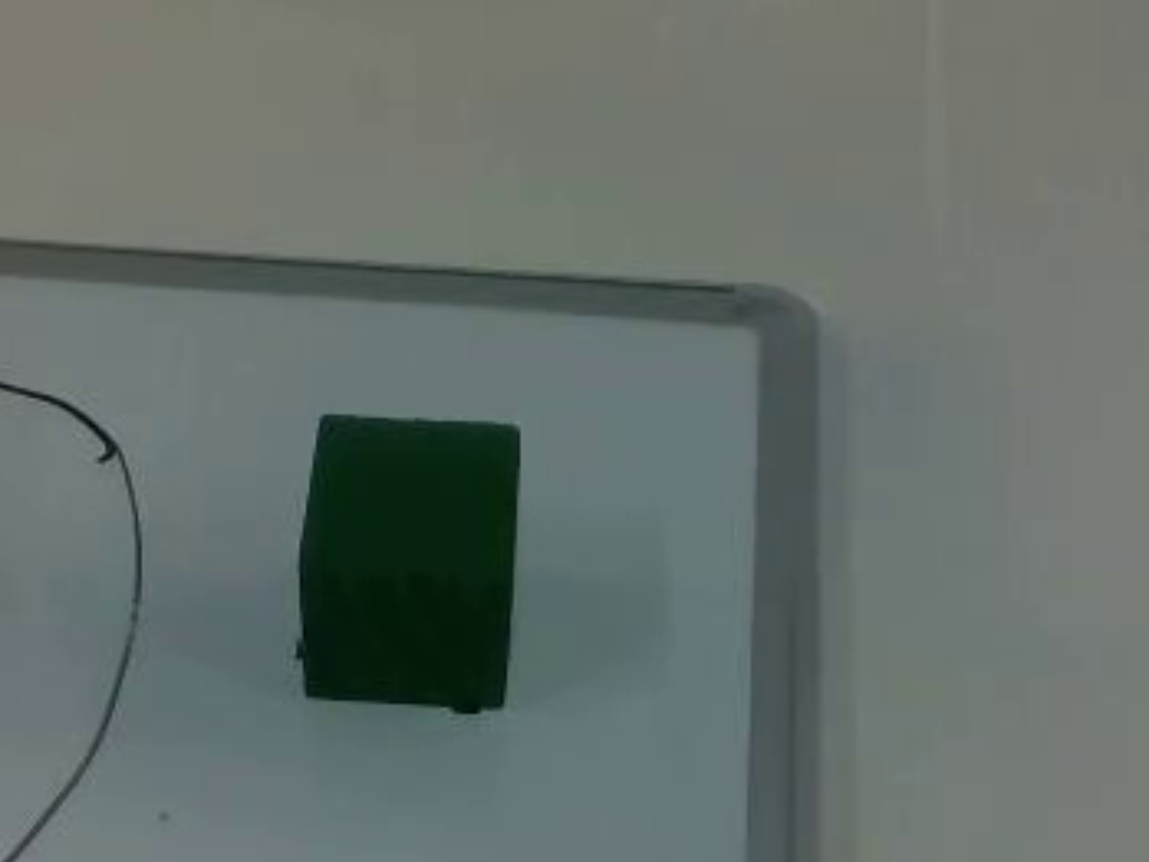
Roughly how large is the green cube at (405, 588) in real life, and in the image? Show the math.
True size ≈ 6.8 cm
Endpoints: (399, 702), (415, 420)
Apparent size = √((415 - 399)² + (702 - 420)²) = 282 px
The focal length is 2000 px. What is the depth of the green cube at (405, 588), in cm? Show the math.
Distance = focal length × true size / apparent size = 2000 × 6.8 / 282 = 48.2 cm
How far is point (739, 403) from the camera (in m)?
0.562
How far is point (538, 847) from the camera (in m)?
0.458
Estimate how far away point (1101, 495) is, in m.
0.540
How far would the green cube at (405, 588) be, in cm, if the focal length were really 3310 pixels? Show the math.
Distance = focal length × true size / apparent size = 3310 × 6.8 / 282 = 79.8 cm
